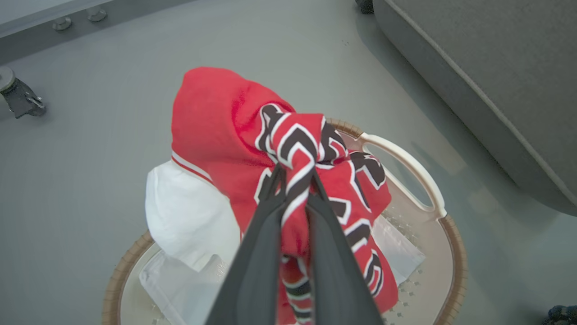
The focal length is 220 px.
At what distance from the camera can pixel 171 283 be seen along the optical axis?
0.717ft

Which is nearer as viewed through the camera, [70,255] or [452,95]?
[70,255]

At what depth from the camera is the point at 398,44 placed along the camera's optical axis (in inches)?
17.05

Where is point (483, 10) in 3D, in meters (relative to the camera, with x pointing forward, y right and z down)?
(0.280, 0.264, -0.220)

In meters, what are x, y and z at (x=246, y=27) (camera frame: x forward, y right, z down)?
(0.501, -0.098, -0.335)

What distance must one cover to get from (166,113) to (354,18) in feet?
1.634

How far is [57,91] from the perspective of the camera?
41.3 cm

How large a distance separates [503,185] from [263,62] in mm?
551

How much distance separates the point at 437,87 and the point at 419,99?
67 millimetres

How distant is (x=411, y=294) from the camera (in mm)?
252

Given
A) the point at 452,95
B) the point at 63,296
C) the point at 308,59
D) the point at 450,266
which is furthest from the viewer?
the point at 308,59

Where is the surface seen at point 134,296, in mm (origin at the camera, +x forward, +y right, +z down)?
(189, -138, 112)

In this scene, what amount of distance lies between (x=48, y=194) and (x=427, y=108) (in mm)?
742

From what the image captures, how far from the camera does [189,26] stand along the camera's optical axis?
19.24 inches

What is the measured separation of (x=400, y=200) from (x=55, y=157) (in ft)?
1.870

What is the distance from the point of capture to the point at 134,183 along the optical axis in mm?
373

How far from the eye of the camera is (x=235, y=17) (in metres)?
0.509

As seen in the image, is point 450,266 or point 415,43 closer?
point 450,266

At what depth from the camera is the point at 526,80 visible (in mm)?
274

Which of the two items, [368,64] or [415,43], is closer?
[415,43]

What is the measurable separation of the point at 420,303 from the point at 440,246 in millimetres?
66

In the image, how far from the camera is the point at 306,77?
47.0 centimetres

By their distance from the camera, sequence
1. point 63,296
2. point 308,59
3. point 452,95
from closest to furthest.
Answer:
point 63,296
point 452,95
point 308,59
